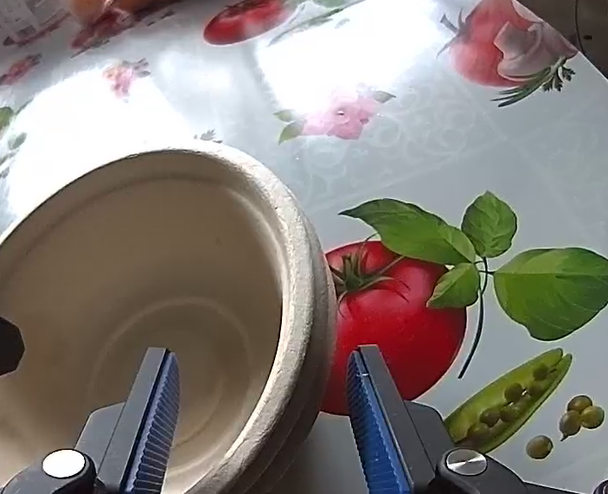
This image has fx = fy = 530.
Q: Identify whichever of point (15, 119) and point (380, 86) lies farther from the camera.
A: Point (15, 119)
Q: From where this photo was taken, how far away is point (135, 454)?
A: Approx. 8.2 cm
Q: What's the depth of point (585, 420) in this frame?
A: Approx. 13.7 cm
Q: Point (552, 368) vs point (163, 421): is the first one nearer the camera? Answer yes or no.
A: No
